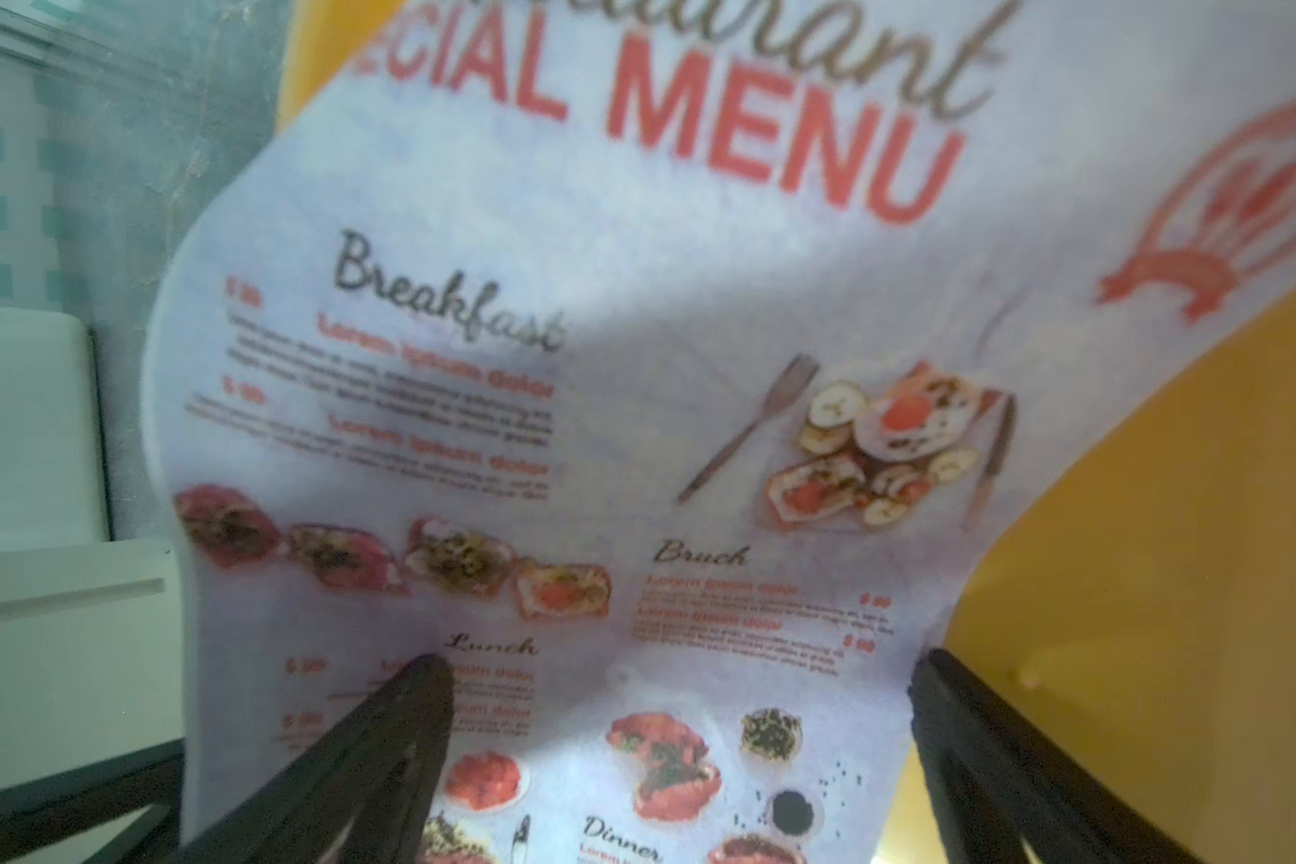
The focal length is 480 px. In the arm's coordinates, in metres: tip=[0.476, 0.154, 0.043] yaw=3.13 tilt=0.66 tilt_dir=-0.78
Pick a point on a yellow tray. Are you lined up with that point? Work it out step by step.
Yellow tray: at (1168, 610)
Going straight down, the gripper lands at: (715, 660)
Error right in the picture: about 0.077 m
Error up in the picture: about 0.022 m
Picture right, in the arm's axes = (cos(yaw), sin(yaw)) = (cos(3.13), sin(3.13)) = (-1.000, 0.012)
Picture up, in the arm's axes = (-sin(yaw), cos(yaw)) = (-0.012, -1.000)
Move = error right * picture right + error up * picture up = 0.077 * (-1.000, 0.012) + 0.022 * (-0.012, -1.000) = (-0.077, -0.021) m
Target = tip + move = (0.476, 0.154) + (-0.077, -0.021) = (0.399, 0.133) m
Length of the move = sqrt((-0.077)^2 + (-0.021)^2) = 0.080 m
Lined up (within 0.02 m)? 0.080 >= 0.02, so no
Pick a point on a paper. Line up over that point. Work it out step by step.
Paper: at (650, 496)
Going straight down, the gripper lands at: (715, 660)
Error right in the picture: about -0.009 m
Error up in the picture: about 0.036 m
Picture right, in the arm's axes = (cos(yaw), sin(yaw)) = (cos(3.13), sin(3.13)) = (-1.000, 0.012)
Picture up, in the arm's axes = (-sin(yaw), cos(yaw)) = (-0.012, -1.000)
Move = error right * picture right + error up * picture up = -0.009 * (-1.000, 0.012) + 0.036 * (-0.012, -1.000) = (0.009, -0.036) m
Target = tip + move = (0.476, 0.154) + (0.009, -0.036) = (0.485, 0.118) m
Length of the move = sqrt(0.009^2 + (-0.036)^2) = 0.037 m
Lined up already (within 0.02 m)? 0.037 >= 0.02, so no
